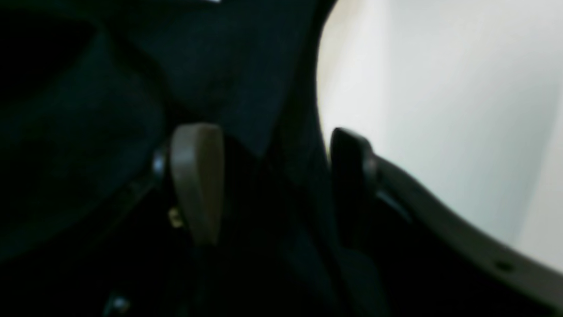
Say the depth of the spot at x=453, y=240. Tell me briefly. From the viewpoint of this photo, the spot at x=453, y=240 is 6.0 cm away.
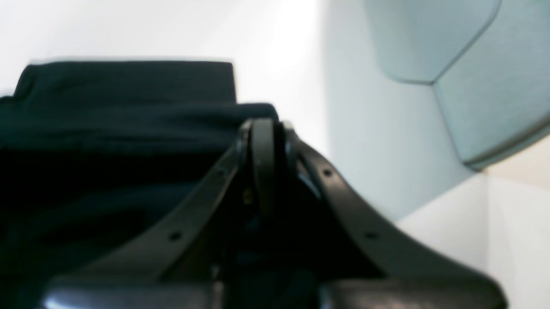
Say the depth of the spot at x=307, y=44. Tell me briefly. From the viewpoint of this photo, the spot at x=307, y=44 is 28.0 cm away.
